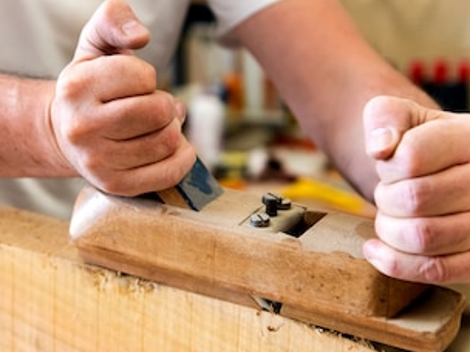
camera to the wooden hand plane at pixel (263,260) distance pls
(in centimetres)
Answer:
Approximately 85.5 cm.
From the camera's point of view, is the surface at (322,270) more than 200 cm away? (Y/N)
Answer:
N.
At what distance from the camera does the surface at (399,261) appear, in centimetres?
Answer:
Approximately 83.0 cm.
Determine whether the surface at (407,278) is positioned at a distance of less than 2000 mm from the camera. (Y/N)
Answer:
Y.
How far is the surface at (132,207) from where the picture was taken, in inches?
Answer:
Approximately 35.1 in.
